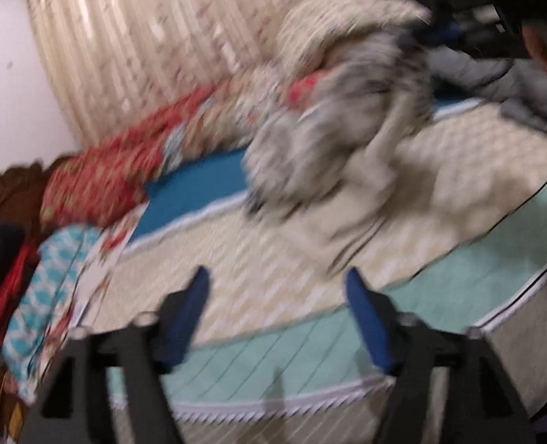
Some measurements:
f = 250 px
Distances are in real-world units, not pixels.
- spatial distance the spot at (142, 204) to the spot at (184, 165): 20.9 cm
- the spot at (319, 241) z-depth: 27.0 cm
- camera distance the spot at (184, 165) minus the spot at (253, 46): -30.6 cm
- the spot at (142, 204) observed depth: 75.6 cm
